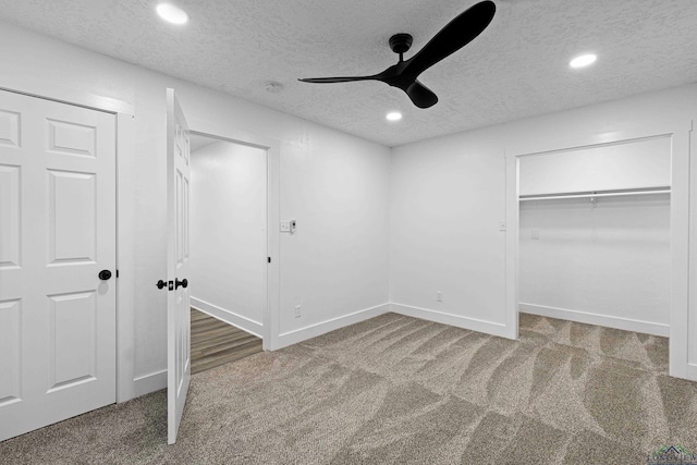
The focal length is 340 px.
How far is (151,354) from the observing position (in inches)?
101

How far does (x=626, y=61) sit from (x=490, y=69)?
0.93 metres

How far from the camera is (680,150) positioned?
280 centimetres

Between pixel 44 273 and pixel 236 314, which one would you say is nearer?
pixel 44 273

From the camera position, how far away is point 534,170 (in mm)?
4672

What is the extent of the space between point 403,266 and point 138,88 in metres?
3.66

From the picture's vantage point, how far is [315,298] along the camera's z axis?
153 inches

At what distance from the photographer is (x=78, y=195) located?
221 centimetres

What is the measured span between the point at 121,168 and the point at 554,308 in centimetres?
518

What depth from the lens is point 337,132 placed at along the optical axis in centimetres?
413

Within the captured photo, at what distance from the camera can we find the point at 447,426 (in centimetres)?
213

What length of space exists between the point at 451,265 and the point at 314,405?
103 inches

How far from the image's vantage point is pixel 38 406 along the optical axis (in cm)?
209

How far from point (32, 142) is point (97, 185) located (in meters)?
0.40

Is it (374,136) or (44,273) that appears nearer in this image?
(44,273)

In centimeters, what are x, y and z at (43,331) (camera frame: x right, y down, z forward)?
(-191, 62, 210)

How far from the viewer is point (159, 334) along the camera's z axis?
2604mm

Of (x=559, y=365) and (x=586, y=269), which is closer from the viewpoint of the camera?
(x=559, y=365)

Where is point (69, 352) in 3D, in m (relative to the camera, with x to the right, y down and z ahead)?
(-1.82, 0.78, 2.20)

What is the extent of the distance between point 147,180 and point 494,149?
3.53 meters

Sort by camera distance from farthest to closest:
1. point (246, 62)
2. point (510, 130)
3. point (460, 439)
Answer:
point (510, 130), point (246, 62), point (460, 439)

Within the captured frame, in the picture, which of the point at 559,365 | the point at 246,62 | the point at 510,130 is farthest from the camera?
the point at 510,130

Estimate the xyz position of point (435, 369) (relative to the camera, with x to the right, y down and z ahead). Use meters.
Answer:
(0.76, 1.21, 2.96)
